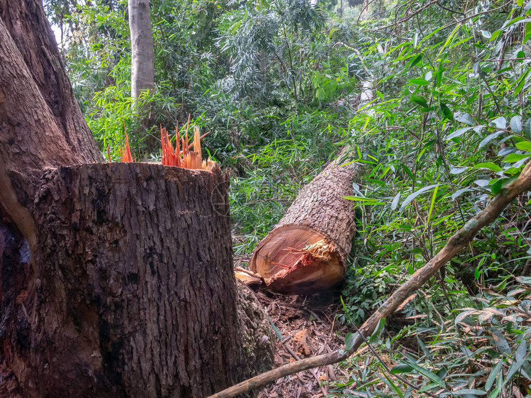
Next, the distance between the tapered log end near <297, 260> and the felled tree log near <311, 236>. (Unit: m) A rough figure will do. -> 0.2
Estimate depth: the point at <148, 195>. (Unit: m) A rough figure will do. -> 1.3
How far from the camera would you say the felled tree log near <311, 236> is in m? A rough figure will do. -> 2.3
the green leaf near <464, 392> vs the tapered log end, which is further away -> tapered log end
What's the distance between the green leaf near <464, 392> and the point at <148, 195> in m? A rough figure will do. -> 1.1
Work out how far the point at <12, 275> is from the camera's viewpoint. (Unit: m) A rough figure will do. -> 1.5
